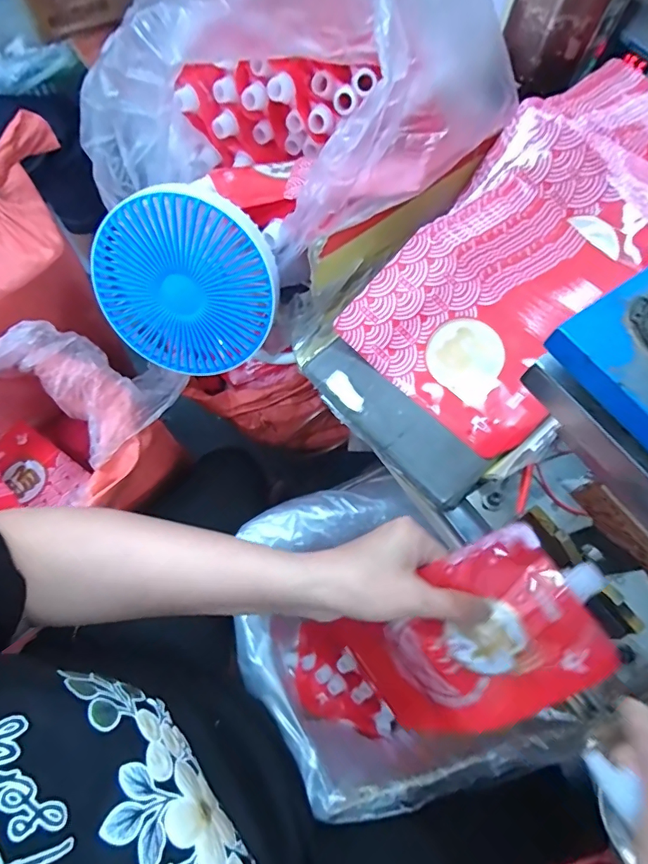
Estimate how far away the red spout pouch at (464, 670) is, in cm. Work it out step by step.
Edge pixels: (385, 702), (569, 585)
Actual size ≈ 15.1 cm
Size in pixels = √((569 - 385)² + (702 - 585)²) = 218 px
Focal length ≈ 480 px
Depth = focal length × actual size / size in pixels = 480 × 15.1 / 218 = 33.2 cm
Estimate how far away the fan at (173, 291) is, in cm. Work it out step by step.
Edge pixels: (184, 183), (184, 373)
Actual size ≈ 17.0 cm
Size in pixels = 373 - 183 = 190 px
Depth = focal length × actual size / size in pixels = 480 × 17.0 / 190 = 42.9 cm
